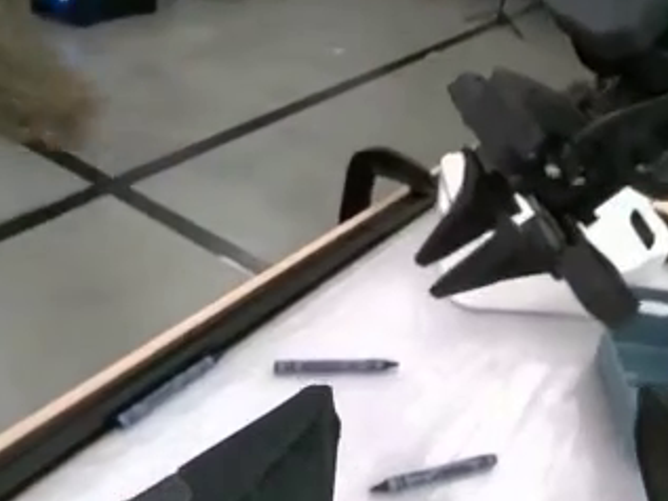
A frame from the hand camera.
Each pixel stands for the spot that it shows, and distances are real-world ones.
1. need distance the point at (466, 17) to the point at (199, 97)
Roughly 1.92 m.
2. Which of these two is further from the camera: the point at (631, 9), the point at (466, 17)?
The point at (466, 17).
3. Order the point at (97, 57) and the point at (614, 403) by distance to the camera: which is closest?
The point at (614, 403).
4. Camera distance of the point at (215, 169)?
Roughly 2.25 m.
